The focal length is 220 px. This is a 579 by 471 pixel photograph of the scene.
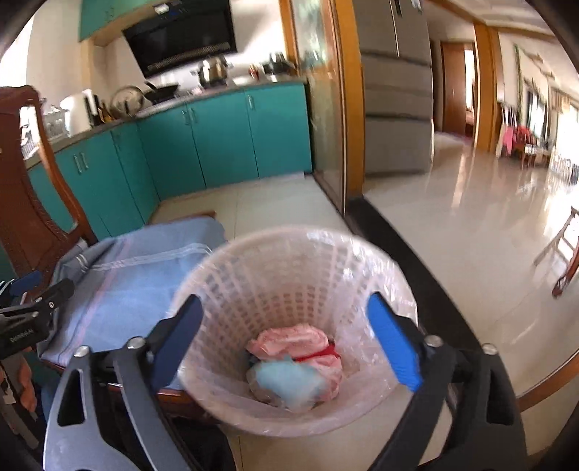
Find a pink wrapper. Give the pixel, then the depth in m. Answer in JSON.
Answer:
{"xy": [293, 338], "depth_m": 0.345}

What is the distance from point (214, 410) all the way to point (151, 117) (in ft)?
5.77

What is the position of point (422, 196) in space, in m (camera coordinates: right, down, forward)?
(0.953, -0.279, 1.392)

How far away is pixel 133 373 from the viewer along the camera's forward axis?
0.163 feet

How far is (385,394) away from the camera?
137 mm

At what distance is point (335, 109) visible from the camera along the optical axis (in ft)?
3.30

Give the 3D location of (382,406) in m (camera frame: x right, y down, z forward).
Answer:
(0.258, 0.473, 0.445)

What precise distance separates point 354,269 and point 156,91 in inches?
72.67

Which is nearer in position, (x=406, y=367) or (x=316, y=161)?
(x=406, y=367)

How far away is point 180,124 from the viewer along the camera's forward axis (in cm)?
132.5

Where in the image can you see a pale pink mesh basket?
(276,289)

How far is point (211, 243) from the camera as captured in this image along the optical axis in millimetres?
417

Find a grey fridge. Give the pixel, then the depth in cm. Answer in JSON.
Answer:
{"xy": [395, 88], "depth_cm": 124.2}

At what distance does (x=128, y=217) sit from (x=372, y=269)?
1.40 meters

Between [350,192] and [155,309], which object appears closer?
[155,309]

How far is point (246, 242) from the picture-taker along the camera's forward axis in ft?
1.08

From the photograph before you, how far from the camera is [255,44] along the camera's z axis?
1.43m

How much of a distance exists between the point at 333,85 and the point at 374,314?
1184mm

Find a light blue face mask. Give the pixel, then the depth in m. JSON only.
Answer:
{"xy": [290, 384], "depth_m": 0.281}

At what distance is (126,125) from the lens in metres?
1.09

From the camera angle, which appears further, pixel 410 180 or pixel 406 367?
pixel 410 180
